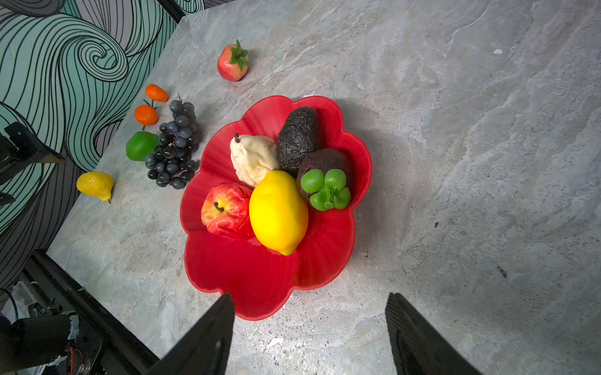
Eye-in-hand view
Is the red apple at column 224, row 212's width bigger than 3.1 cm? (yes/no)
Yes.
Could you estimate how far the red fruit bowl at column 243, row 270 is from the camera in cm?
25.5 cm.
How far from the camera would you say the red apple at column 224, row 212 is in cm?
23.9 cm.
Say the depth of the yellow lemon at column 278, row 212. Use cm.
22.2 cm.
